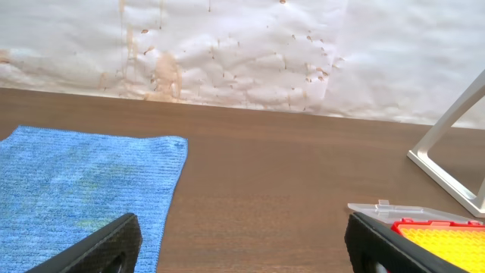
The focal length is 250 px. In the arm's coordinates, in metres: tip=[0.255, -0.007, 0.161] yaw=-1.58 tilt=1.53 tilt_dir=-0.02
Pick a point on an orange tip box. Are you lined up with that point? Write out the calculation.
Orange tip box: at (447, 236)
Spot straight below the gripper: below the image
Offset right in the image ≈ 0.238 m
Offset up in the image ≈ 0.127 m
Image right, in the arm's axes = (cos(yaw), sin(yaw)) = (cos(-1.58), sin(-1.58)) = (-0.009, -1.000)
Image up, in the arm's axes = (-sin(yaw), cos(yaw)) = (1.000, -0.009)
Move = offset right · image right + offset up · image up = 0.238 · (-0.009, -1.000) + 0.127 · (1.000, -0.009) = (0.125, -0.239) m
Goal = tip + move = (0.255, -0.007) + (0.125, -0.239) = (0.380, -0.246) m
Distance to move = √(0.125² + (-0.239)²) = 0.270 m
Lined up (within 0.02 m)? 0.270 ≥ 0.02, so no
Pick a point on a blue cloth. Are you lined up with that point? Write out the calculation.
Blue cloth: at (76, 189)
Spot straight below the gripper: below the image
Offset right in the image ≈ -0.204 m
Offset up in the image ≈ 0.167 m
Image right, in the arm's axes = (cos(yaw), sin(yaw)) = (cos(-1.58), sin(-1.58)) = (-0.009, -1.000)
Image up, in the arm's axes = (-sin(yaw), cos(yaw)) = (1.000, -0.009)
Move = offset right · image right + offset up · image up = -0.204 · (-0.009, -1.000) + 0.167 · (1.000, -0.009) = (0.169, 0.202) m
Goal = tip + move = (0.255, -0.007) + (0.169, 0.202) = (0.424, 0.195) m
Distance to move = √(0.169² + 0.202²) = 0.263 m
Lined up (within 0.02 m)? 0.263 ≥ 0.02, so no
